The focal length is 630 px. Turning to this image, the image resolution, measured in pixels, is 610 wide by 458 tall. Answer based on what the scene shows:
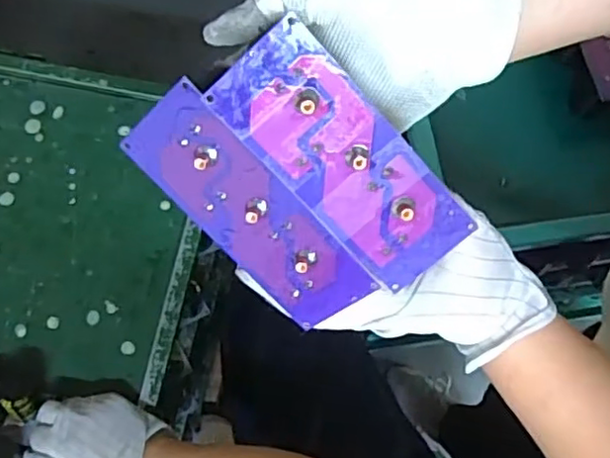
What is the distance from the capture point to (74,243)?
0.714 metres

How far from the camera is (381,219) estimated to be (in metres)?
0.306

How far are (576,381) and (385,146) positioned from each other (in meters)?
0.157

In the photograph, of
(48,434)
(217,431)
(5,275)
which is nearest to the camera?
(48,434)

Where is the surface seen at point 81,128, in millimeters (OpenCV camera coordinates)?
(-275, -124, 762)

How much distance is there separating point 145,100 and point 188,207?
0.505 metres

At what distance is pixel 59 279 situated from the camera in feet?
2.300

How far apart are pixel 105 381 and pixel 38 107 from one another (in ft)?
1.146

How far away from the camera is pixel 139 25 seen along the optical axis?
60.22 inches

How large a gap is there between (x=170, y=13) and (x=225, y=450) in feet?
4.076

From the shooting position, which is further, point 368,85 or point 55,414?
point 55,414

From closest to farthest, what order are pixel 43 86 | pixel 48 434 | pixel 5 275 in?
pixel 48 434
pixel 5 275
pixel 43 86

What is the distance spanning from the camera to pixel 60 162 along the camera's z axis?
748 millimetres

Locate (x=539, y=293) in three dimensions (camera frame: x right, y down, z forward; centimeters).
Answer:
(12.5, 3.4, 34.1)

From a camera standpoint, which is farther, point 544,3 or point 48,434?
point 48,434

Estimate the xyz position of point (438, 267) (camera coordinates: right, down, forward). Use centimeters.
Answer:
(6.8, 2.0, 32.1)

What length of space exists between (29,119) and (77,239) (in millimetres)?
174

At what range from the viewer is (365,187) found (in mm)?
298

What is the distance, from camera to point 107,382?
66.6cm

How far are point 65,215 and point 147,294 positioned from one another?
13.9 centimetres

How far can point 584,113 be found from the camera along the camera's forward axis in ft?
2.222

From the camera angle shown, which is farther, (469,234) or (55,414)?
(55,414)

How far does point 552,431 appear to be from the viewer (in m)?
0.328
